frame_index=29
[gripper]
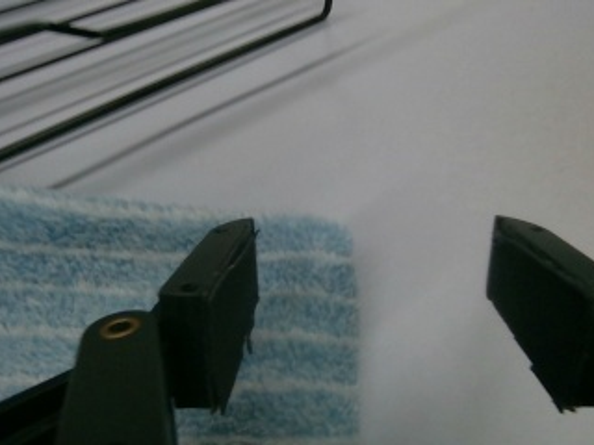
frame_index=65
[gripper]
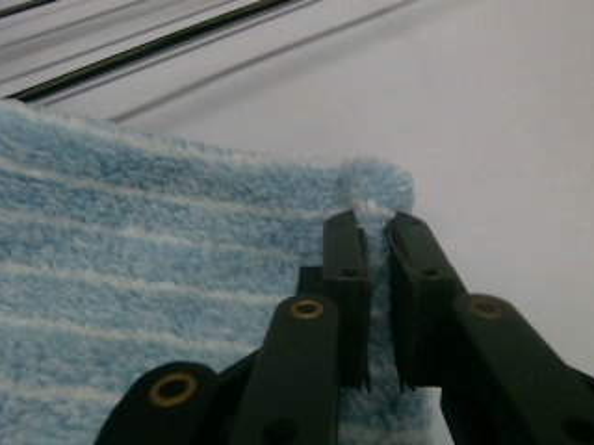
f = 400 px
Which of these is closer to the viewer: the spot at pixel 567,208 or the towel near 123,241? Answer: the towel near 123,241
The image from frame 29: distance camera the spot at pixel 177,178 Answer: approx. 17.5 centimeters
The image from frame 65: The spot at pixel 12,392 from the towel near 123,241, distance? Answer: approx. 3.8 centimeters
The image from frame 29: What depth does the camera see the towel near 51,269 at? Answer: approx. 11.6 centimeters
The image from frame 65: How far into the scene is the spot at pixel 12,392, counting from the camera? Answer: approx. 8.9 centimeters
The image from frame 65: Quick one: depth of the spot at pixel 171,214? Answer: approx. 11.1 centimeters
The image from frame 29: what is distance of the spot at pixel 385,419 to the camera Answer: approx. 13.2 centimeters
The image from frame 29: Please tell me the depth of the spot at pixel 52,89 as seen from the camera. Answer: approx. 19.7 centimeters
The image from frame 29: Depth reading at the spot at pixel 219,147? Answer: approx. 18.4 centimeters
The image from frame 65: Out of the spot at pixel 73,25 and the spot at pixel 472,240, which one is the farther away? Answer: the spot at pixel 73,25
